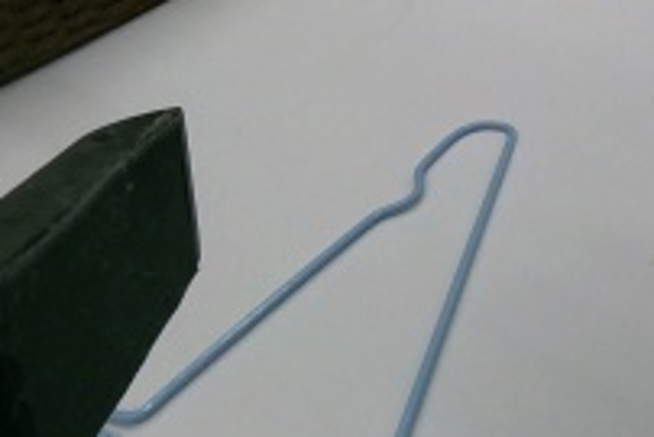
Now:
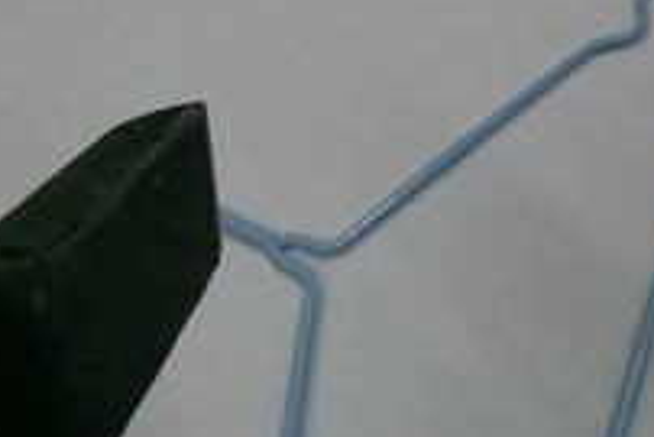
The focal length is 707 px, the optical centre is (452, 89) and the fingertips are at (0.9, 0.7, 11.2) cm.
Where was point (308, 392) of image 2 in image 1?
out of view
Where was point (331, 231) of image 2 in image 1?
[140, 401]
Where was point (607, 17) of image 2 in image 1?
[389, 189]
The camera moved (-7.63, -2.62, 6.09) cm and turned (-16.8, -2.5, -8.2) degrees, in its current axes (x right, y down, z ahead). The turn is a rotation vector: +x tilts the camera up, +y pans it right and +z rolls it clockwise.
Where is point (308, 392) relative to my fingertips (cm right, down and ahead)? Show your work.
In image 1: out of view, so can't triangulate
Estimated depth ~ 19.8 cm
Right of the camera = (x - centre x) * depth / focal length = (308 - 452) * 19.8 / 707 = -4.0 cm
Down from the camera = (y - centre y) * depth / focal length = (392 - 89) * 19.8 / 707 = 8.5 cm
Offset = (right, down, depth) - fingertips = (-4.0, 8.5, 19.8) - (0.9, 0.7, 11.2) = (-4.9, 7.8, 8.6) cm
Between the fingers? no
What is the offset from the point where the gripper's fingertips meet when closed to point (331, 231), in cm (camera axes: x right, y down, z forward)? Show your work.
In image 1: (140, 401)
Lens distortion: small
Corrected for the turn = (140, 401) rotated by (16.8, 2.5, 8.2) degrees = (173, 133)
Disparity in x = 173 - 331 = -158 px
Pixels from centre = 173 - 452 = -279 px
Depth = (focal length * move right - pixels from centre * move ahead) / disparity = (707 * (-7.63) - (-279) * 6.09) / (-158) = (-5394.41 - (-1699.11)) / (-158) = -3695.3 / (-158) = 23.4 cm
Right of the camera = (x - centre x) * depth / focal length = (331 - 452) * 23.4 / 707 = -4.0 cm
Down from the camera = (y - centre y) * depth / focal length = (231 - 89) * 23.4 / 707 = 4.7 cm
Offset = (right, down, depth) - fingertips = (-4.0, 4.7, 23.4) - (0.9, 0.7, 11.2) = (-4.9, 4.0, 12.2) cm
Between the fingers? no
